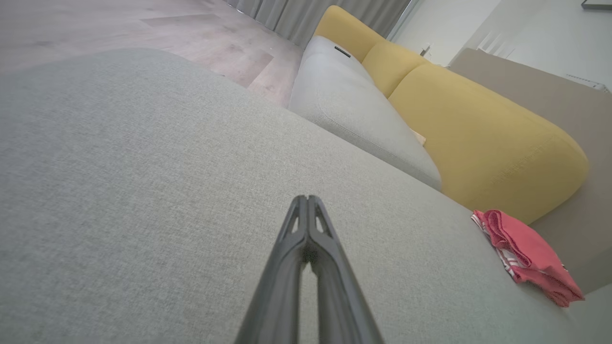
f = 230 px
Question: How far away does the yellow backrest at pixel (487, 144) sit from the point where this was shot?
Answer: I'd estimate 0.793 meters.

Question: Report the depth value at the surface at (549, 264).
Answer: Its depth is about 0.396 meters.

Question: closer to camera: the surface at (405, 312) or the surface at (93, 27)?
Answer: The closer one is the surface at (405, 312).

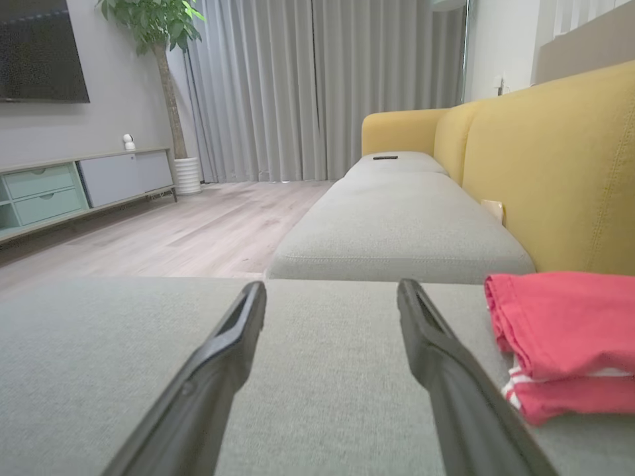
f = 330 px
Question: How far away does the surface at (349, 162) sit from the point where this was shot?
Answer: I'd estimate 3.869 meters.

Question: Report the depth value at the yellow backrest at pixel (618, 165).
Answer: Its depth is about 0.473 meters.

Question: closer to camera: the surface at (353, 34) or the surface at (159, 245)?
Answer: The closer one is the surface at (159, 245).

